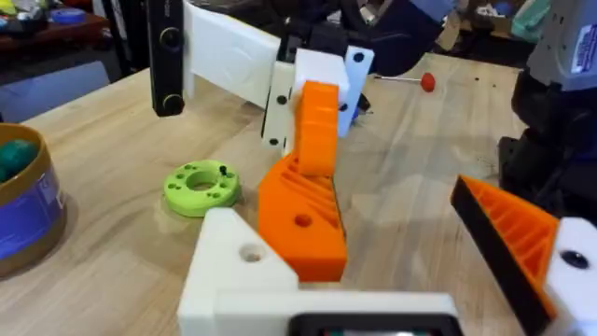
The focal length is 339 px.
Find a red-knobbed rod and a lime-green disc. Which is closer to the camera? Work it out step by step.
Red-knobbed rod: at (426, 81), depth ≈ 69.3 cm
Lime-green disc: at (201, 187), depth ≈ 42.8 cm
Comparison: 42.8 < 69.3
Closer: lime-green disc
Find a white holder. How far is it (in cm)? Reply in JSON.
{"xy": [244, 273], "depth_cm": 13.4}
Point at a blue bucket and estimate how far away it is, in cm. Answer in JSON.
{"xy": [27, 210], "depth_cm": 30.1}
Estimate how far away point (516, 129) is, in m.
0.583
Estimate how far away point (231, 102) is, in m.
0.622
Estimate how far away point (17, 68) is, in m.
1.320
